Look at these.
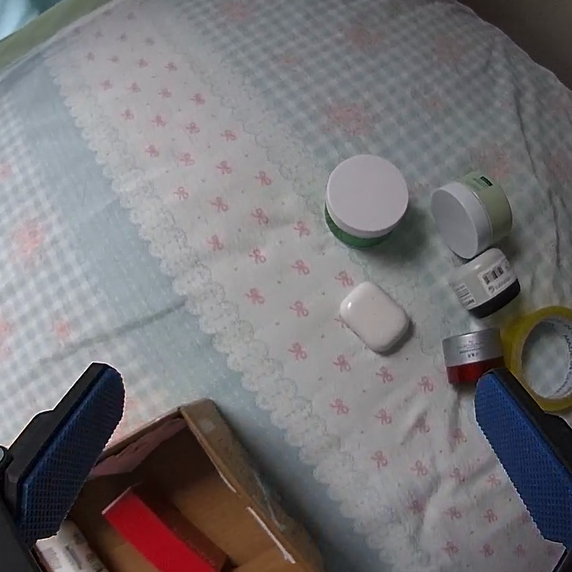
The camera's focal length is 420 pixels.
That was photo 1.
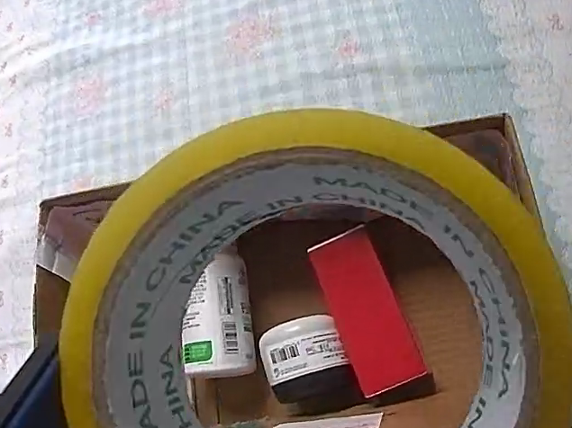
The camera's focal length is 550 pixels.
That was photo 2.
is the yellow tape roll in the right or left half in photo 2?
left
